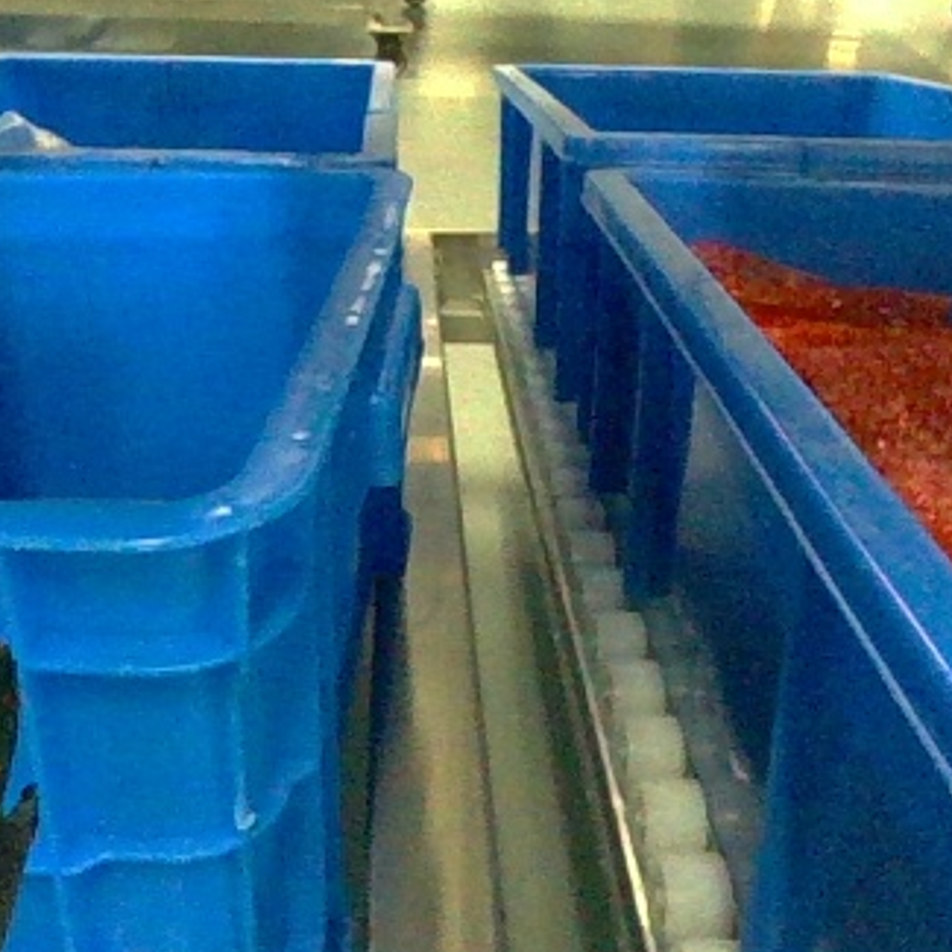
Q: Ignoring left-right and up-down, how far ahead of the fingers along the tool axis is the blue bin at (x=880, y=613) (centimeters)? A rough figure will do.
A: Looks like 9 centimeters.
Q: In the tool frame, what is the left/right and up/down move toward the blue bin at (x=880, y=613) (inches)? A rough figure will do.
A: It's 3 inches right and 3 inches down in the gripper's frame.
